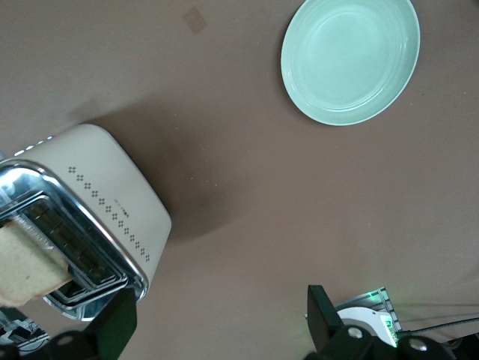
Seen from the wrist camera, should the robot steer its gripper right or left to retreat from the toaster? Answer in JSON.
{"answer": "right"}

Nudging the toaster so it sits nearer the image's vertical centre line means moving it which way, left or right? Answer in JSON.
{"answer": "right"}

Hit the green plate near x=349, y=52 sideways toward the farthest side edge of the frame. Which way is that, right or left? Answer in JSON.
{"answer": "left"}

